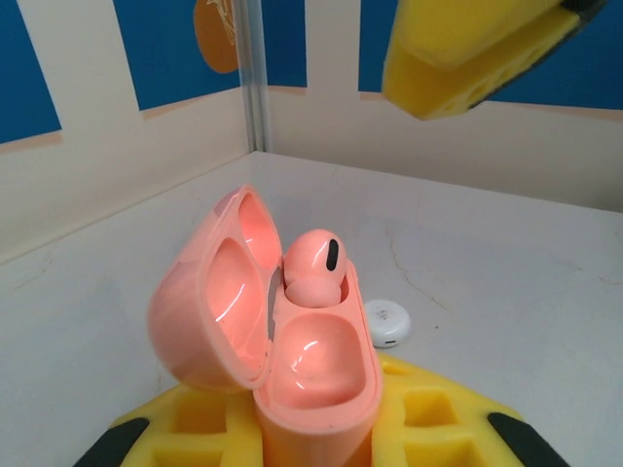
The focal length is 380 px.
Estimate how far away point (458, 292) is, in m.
0.39
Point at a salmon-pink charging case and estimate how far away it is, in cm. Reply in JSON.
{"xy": [314, 381], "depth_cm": 6.9}
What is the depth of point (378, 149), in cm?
73.7
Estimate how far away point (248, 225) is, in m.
0.09
